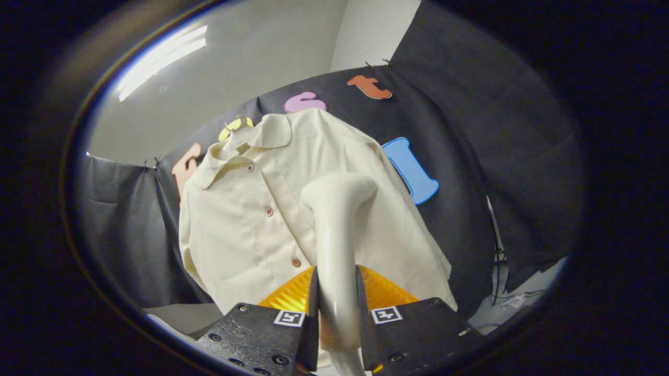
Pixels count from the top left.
* **measured distance the cream button-up shirt located at [251, 224] to the surface at [361, 151]:** 23.4 cm.
* **distant one of the cream garment steamer located at [334, 230], the cream button-up shirt located at [251, 224]:** The cream button-up shirt.
* **true distance the surface at [378, 271] to the cream garment steamer located at [334, 230]:** 13.2 cm.
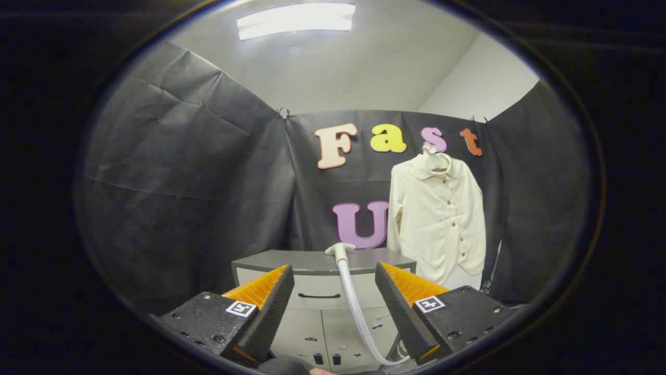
* **measured distance the surface at [341, 298] to the grey cabinet located at [317, 263]:** 14.4 cm.
* **distant one of the black cloth wall located at [208, 198], the drawer located at [318, 297]:** The black cloth wall.
* **true distance the surface at [400, 130] to the black cloth wall located at [208, 198]:** 117.7 cm.
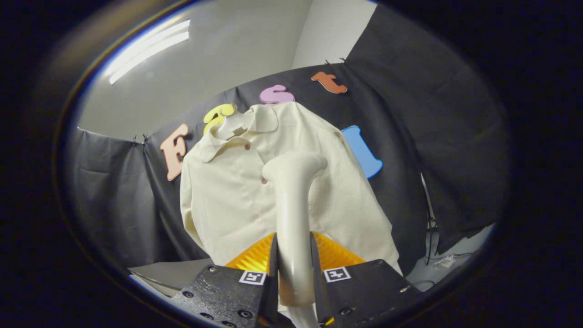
* **measured distance the cream short-sleeved shirt located at [227, 196] to the cream garment steamer located at [291, 200]:** 21.4 cm.
* **distant one of the cream garment steamer located at [291, 200], the surface at [263, 157]:** The surface at [263, 157].
* **true distance the surface at [227, 209] to the surface at [250, 267]:** 24.0 cm.
